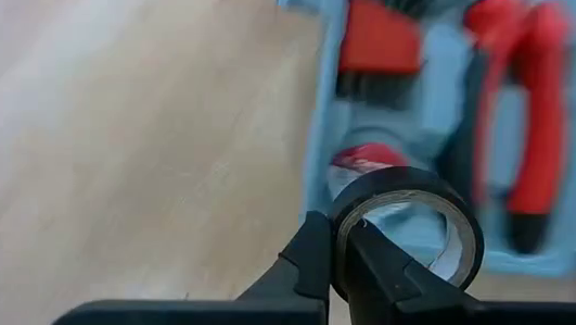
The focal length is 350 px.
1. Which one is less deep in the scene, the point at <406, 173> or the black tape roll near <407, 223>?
the point at <406, 173>
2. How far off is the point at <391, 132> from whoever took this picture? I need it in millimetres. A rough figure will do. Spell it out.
one hundred thirty-nine millimetres
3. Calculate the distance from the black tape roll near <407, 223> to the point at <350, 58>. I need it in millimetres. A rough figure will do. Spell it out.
sixty-eight millimetres
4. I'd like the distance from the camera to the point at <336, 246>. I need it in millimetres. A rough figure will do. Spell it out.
eighty-nine millimetres
